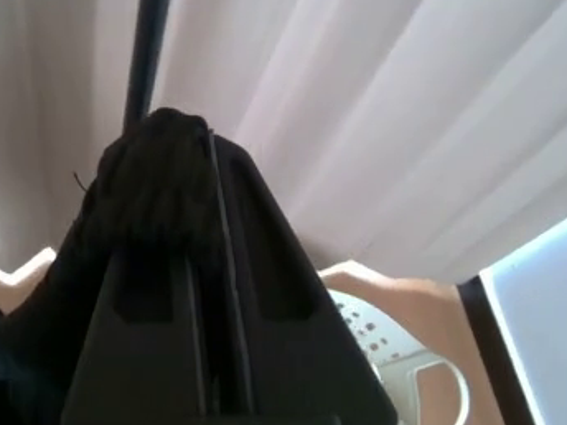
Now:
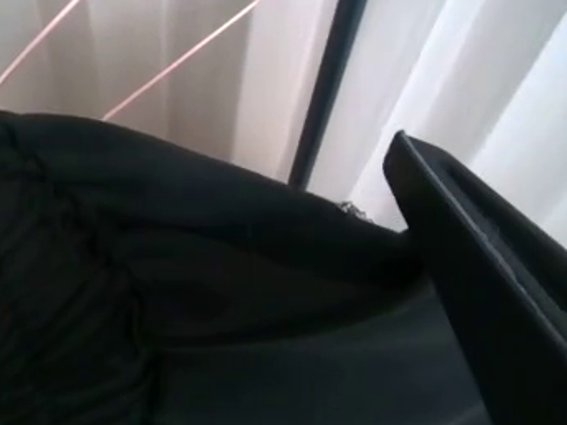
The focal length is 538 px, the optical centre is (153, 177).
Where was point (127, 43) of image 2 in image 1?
out of view
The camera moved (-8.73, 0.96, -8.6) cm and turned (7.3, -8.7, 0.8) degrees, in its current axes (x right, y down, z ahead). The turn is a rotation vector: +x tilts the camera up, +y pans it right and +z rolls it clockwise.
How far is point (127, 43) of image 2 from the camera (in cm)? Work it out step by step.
Match in image 1: out of view, so can't triangulate
Depth by eye: about 72.8 cm
